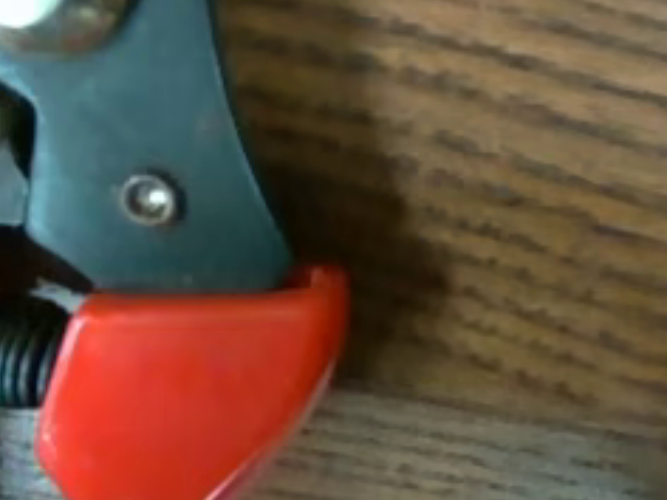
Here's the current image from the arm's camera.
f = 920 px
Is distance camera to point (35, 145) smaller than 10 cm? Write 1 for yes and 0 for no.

1

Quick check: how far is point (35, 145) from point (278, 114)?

2.0 cm

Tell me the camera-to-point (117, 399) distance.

7.5 cm

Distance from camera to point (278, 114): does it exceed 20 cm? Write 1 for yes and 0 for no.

0

